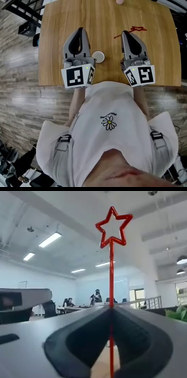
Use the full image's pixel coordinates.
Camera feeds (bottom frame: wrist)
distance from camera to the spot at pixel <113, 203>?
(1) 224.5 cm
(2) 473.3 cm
1
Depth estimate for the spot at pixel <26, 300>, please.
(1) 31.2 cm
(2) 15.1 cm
2
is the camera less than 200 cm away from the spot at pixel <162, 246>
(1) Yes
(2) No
2
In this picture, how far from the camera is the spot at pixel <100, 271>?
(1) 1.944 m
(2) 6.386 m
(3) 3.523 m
2
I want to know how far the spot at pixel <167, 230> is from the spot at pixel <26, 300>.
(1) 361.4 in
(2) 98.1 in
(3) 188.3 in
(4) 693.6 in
3
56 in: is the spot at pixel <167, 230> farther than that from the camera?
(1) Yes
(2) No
1
